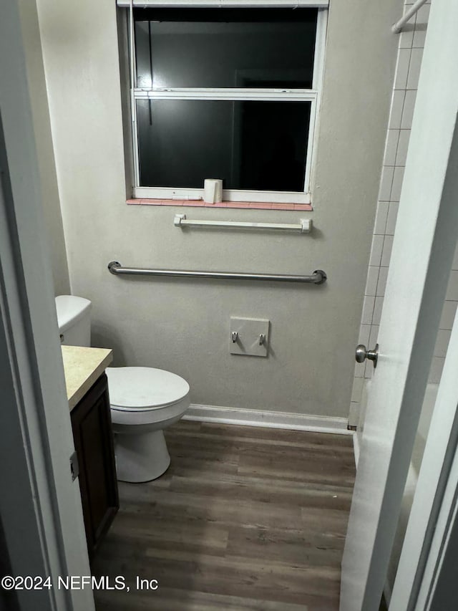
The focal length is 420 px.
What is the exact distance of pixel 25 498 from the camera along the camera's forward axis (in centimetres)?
69

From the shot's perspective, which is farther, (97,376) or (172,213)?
(172,213)

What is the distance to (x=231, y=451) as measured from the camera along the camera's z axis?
2.14 meters

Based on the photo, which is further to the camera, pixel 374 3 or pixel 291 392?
pixel 291 392

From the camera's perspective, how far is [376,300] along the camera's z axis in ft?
6.63

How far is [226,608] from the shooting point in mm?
1417

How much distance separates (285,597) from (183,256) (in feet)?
4.80

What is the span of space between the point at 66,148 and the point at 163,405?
1275 mm

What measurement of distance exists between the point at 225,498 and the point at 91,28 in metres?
2.11

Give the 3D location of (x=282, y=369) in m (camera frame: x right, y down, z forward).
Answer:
(0.28, 0.34, 2.23)

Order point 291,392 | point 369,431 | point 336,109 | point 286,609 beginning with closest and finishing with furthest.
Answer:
point 369,431 → point 286,609 → point 336,109 → point 291,392

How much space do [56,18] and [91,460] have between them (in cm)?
181

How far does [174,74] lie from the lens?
193 centimetres

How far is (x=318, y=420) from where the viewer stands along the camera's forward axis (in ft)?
7.49

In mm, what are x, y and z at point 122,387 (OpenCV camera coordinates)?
(-470, 362, 1853)

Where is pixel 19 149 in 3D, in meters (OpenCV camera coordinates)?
(-0.28, -0.21, 0.56)

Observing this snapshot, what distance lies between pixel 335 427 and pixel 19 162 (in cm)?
210

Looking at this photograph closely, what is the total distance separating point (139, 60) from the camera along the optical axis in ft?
6.34

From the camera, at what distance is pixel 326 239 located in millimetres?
1983

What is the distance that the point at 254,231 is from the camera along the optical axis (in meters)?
2.01

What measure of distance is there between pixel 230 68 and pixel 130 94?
48cm

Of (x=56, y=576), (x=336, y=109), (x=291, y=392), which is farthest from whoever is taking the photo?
(x=291, y=392)

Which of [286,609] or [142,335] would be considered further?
[142,335]
